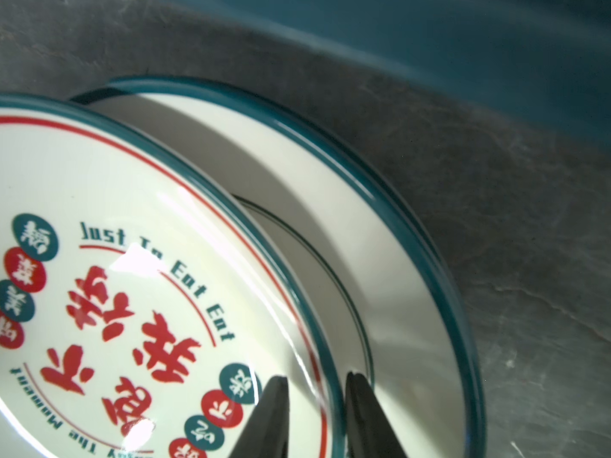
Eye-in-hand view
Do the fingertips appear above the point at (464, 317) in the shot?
no
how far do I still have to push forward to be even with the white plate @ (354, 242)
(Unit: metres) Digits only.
0.015
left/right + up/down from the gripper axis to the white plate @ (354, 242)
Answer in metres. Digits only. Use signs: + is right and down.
0.013, -0.043
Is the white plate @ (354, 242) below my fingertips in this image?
no
